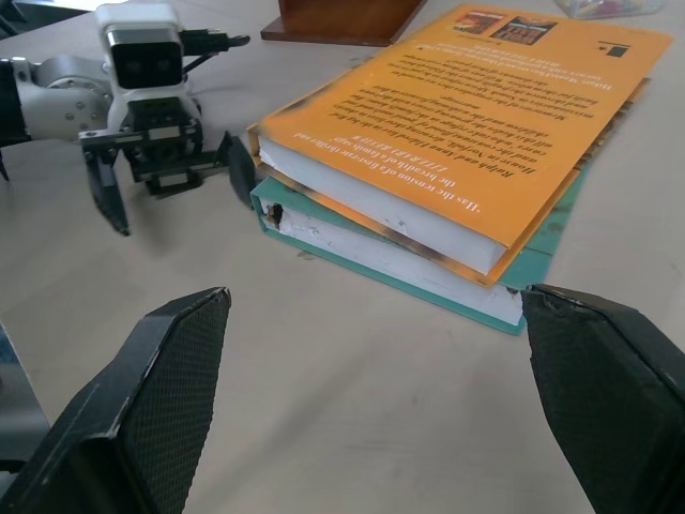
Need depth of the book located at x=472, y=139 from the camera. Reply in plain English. In this image, the depth of the book located at x=472, y=139 is roughly 8.6 in.
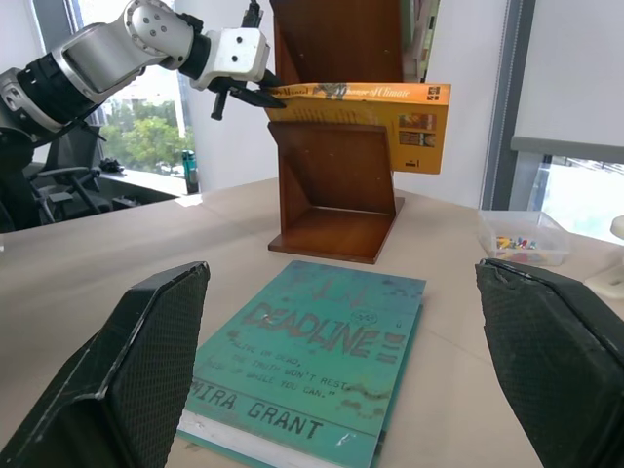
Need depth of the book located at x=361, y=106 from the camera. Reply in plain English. In this image, the depth of the book located at x=361, y=106 is roughly 17.8 in.
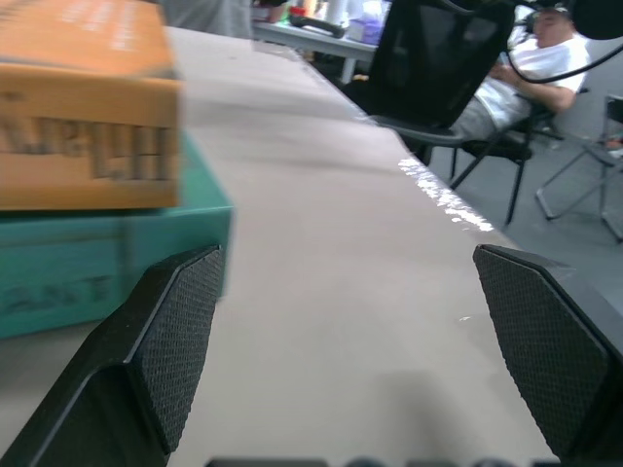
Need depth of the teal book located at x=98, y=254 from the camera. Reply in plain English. In this image, the depth of the teal book located at x=98, y=254 is roughly 3.6 in.
